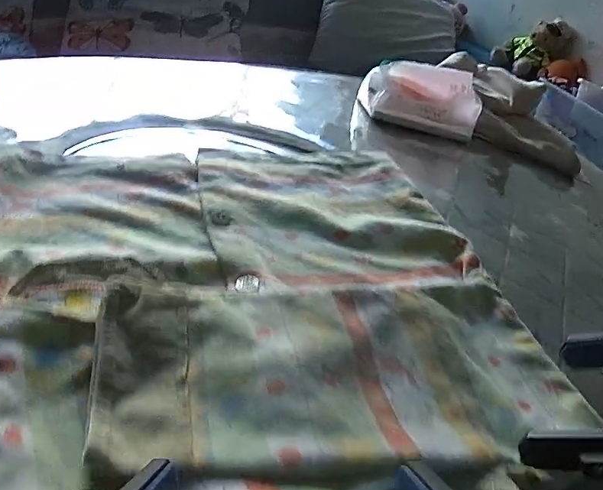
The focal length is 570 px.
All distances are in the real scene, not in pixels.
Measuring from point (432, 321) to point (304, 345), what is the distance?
83mm

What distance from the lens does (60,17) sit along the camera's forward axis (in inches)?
65.18

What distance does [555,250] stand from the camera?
452 mm

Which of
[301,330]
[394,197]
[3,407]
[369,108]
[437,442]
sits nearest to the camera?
[3,407]

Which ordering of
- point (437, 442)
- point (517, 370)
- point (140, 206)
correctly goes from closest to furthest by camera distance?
point (437, 442)
point (517, 370)
point (140, 206)

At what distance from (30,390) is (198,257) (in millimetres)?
135

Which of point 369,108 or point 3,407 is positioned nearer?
point 3,407

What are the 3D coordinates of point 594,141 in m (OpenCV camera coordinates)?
(0.927, -0.360, 1.620)

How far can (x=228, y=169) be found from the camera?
16.29 inches

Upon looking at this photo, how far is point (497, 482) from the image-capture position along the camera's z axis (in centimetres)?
20.8

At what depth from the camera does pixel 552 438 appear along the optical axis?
0.205 metres

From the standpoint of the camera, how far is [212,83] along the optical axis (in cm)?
60.0

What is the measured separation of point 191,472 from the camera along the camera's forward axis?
175mm

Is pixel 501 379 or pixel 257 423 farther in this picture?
pixel 501 379

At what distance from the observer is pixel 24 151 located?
1.190 feet

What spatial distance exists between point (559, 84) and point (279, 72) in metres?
1.461

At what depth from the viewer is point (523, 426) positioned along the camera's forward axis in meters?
0.242

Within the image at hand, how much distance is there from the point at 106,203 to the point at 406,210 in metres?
0.216

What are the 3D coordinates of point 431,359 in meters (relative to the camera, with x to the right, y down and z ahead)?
(0.063, 0.054, 0.265)

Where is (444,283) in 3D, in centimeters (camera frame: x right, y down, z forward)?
(8.7, 2.2, 33.7)

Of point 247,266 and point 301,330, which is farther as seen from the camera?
point 247,266

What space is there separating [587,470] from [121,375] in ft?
0.615

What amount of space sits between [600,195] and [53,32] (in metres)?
1.680
